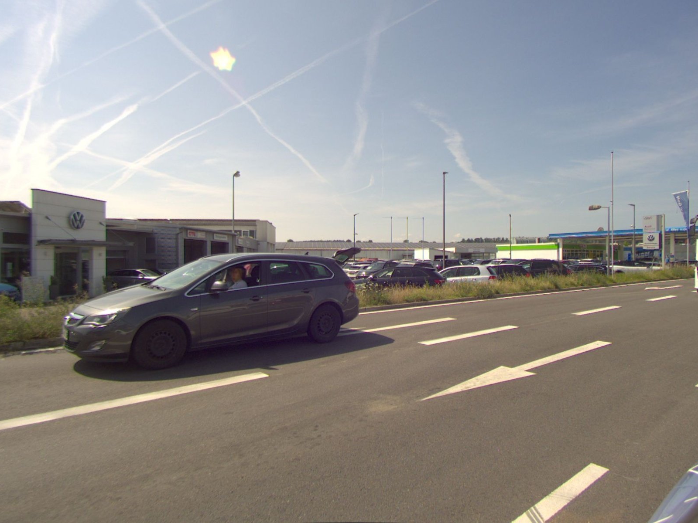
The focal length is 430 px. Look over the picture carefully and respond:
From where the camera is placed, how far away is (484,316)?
1041 cm

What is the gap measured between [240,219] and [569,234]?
51200mm

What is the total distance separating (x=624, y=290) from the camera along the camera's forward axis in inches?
721

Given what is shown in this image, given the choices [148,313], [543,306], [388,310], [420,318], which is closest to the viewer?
[148,313]

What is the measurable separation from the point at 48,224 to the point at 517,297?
21.0m

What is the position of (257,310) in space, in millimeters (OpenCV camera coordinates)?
(-1362, 705, 6471)

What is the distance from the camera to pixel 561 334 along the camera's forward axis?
26.7ft

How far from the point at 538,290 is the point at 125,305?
15.4m

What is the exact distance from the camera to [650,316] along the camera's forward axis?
10714mm

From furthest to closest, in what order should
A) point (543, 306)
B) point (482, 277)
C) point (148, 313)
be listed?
point (482, 277) → point (543, 306) → point (148, 313)

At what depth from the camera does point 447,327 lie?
890 cm

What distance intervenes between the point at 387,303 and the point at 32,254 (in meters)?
17.5

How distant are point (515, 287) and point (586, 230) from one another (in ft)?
192

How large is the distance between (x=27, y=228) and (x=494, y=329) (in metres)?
21.9

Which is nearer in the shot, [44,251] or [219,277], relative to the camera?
[219,277]

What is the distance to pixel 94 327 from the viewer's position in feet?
19.3

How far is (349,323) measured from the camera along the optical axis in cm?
763

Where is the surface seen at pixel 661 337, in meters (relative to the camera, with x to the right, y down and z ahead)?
(5.72, 1.35, 7.88)

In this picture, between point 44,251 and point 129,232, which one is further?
point 129,232

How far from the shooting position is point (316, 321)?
721cm

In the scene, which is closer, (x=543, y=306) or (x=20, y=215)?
(x=543, y=306)

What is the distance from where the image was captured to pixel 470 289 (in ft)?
48.8

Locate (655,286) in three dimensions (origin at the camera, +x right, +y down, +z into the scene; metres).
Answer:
(15.14, 1.17, 21.21)
